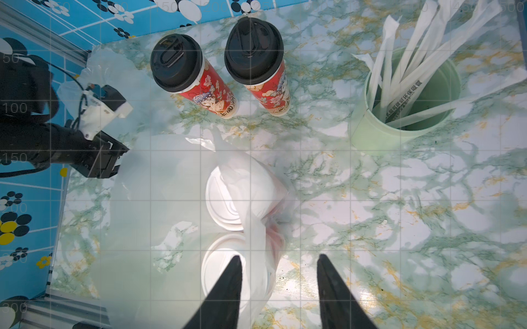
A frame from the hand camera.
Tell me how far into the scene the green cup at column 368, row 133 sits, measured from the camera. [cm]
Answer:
27.5
